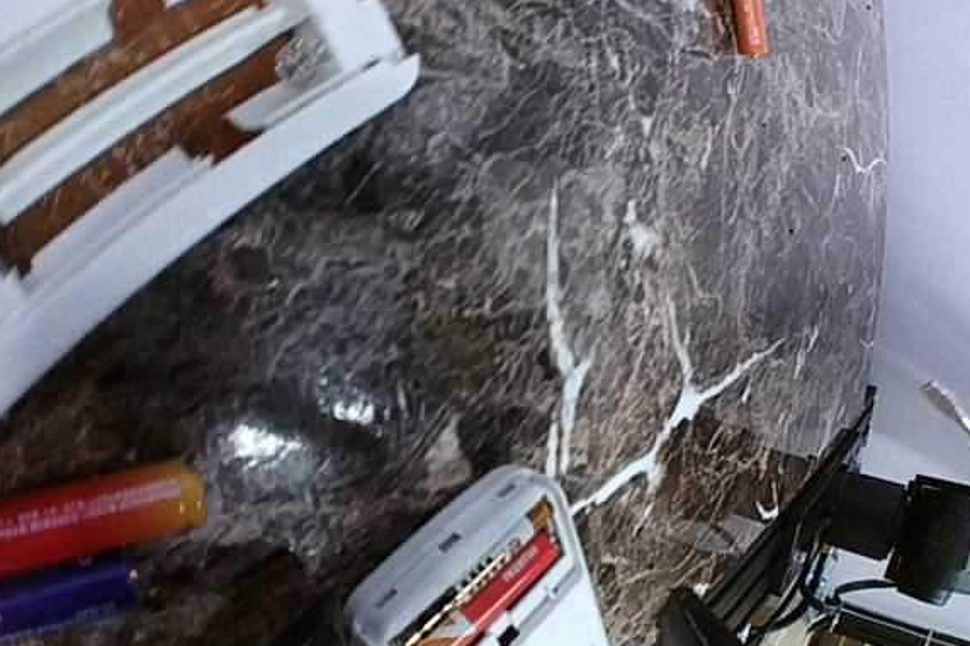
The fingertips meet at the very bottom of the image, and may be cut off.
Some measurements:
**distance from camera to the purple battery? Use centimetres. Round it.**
It's 6 cm away.

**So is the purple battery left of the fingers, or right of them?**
Looks like left.

